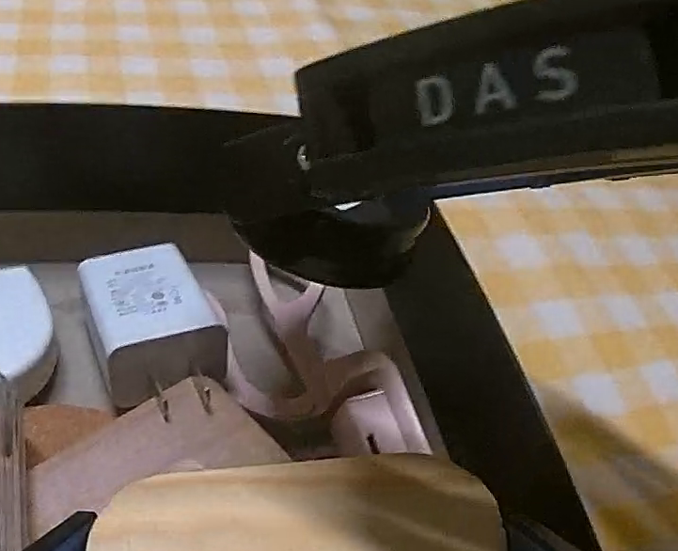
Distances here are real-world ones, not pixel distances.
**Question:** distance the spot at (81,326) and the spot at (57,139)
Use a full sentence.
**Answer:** The real-world distance between the spot at (81,326) and the spot at (57,139) is approximately 63 millimetres.

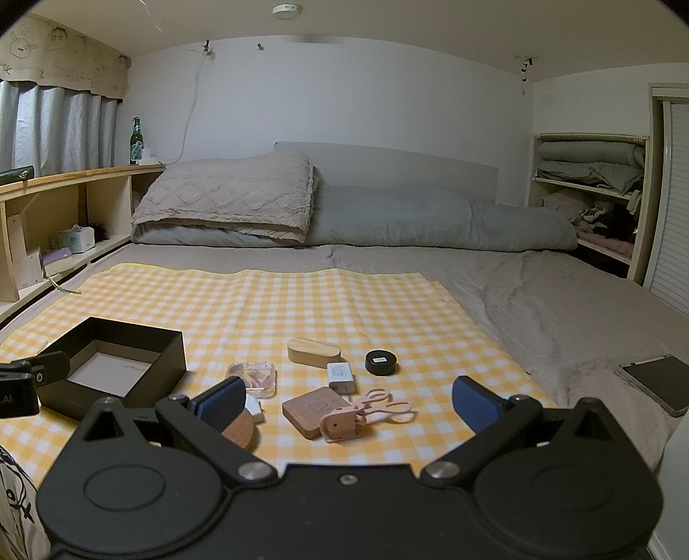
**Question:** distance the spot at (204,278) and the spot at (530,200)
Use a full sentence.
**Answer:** The real-world distance between the spot at (204,278) and the spot at (530,200) is approximately 1713 millimetres.

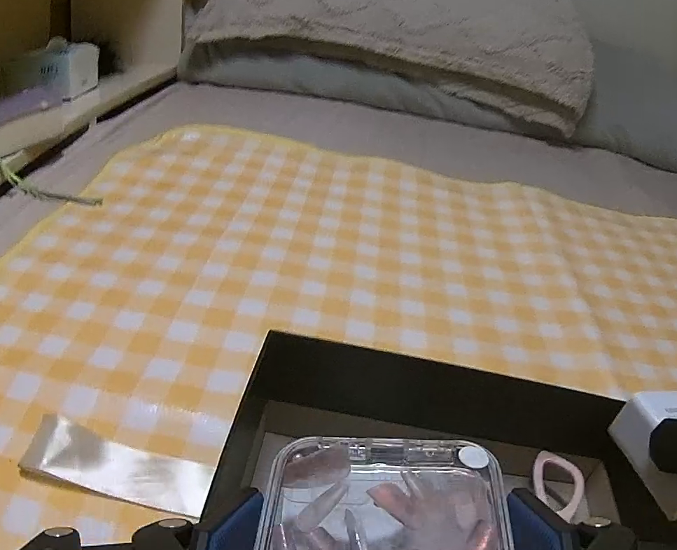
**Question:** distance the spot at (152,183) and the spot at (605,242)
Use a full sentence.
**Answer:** The real-world distance between the spot at (152,183) and the spot at (605,242) is approximately 506 millimetres.

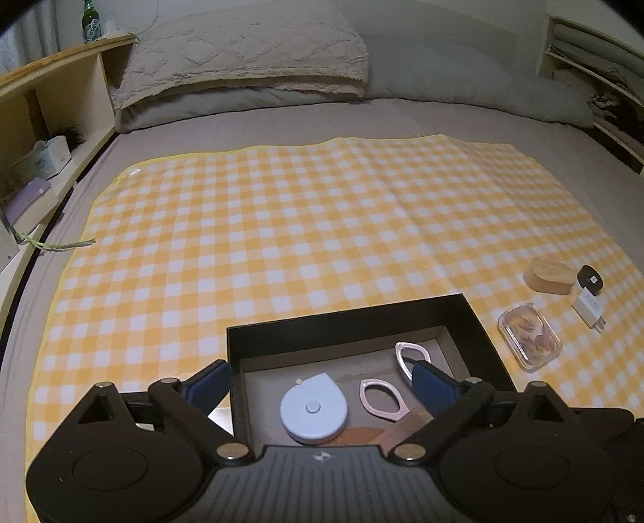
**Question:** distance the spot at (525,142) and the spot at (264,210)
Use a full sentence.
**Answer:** The real-world distance between the spot at (525,142) and the spot at (264,210) is approximately 837 millimetres.

